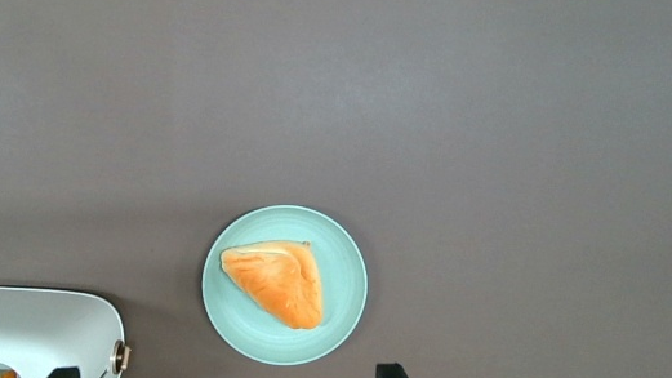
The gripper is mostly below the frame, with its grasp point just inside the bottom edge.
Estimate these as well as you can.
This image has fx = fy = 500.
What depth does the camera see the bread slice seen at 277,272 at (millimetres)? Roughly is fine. 583 mm.
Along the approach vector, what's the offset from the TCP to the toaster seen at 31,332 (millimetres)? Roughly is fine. 332 mm.
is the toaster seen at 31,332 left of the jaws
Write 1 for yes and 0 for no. 1
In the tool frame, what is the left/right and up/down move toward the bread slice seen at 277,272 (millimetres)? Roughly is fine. Right: 23 mm, then down: 97 mm.
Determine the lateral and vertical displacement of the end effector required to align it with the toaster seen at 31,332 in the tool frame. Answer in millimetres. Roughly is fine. Left: 229 mm, then down: 134 mm.
